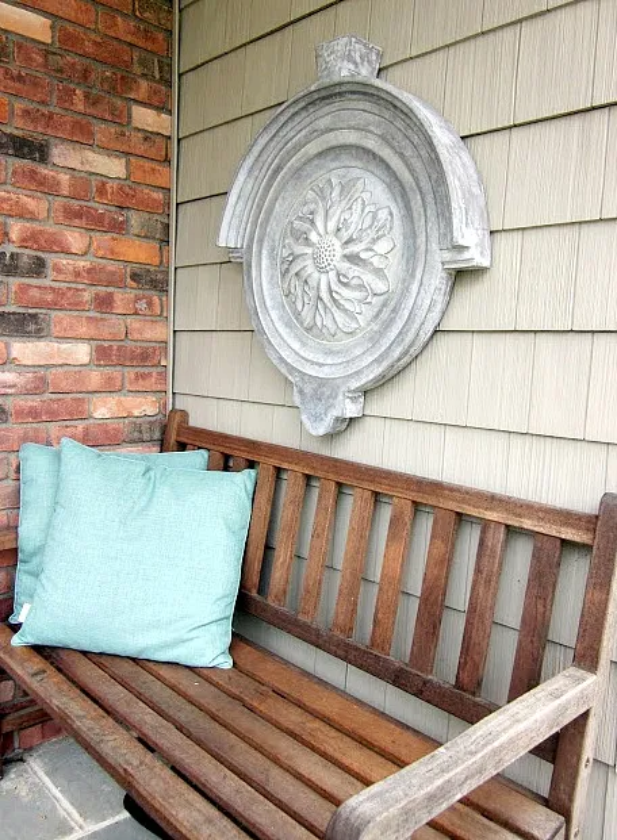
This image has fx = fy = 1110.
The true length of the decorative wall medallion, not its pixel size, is 78 centimetres.
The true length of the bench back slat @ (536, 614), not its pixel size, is 28 centimetres.
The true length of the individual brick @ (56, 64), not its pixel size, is 20 centimetres.
